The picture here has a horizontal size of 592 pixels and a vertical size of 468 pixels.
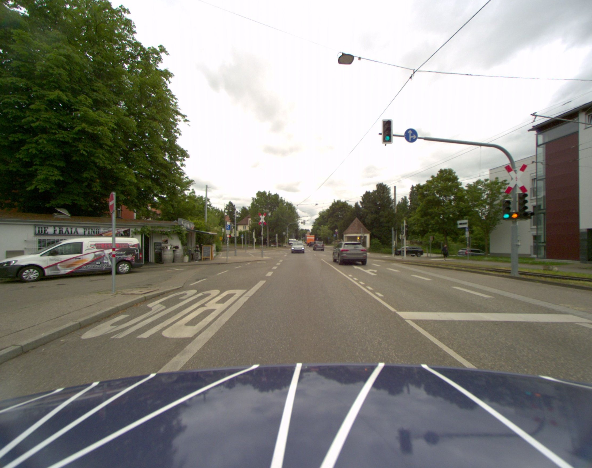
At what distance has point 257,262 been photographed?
20.2m

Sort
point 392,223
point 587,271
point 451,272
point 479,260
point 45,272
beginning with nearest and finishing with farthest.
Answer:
point 45,272, point 451,272, point 587,271, point 479,260, point 392,223

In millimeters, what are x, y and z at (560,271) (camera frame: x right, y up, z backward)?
(16045, -2293, -14389)

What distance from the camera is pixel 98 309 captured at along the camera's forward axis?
586 cm

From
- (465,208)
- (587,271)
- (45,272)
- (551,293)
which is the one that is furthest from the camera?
(465,208)

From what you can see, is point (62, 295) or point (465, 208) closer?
point (62, 295)

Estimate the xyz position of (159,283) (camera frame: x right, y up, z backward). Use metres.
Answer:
(-5.61, -2.06, -10.06)

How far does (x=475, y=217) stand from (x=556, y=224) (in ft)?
32.6

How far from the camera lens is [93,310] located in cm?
581

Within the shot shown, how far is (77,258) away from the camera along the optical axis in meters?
10.6

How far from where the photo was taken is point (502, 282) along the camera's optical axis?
9.64 meters

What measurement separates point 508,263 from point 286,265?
1816 centimetres

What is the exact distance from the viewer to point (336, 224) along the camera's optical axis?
59.3m

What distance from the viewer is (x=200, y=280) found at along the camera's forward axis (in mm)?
10925

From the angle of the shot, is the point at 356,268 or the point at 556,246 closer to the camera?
the point at 356,268

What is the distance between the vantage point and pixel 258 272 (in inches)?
532

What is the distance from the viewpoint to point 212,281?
34.5ft

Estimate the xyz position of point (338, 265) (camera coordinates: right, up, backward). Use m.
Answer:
(3.07, -2.25, -17.23)

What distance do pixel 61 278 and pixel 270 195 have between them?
50084mm

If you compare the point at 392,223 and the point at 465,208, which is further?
the point at 392,223

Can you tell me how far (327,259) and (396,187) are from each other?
2711cm

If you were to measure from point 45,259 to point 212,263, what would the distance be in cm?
971

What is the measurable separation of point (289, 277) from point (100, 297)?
265 inches
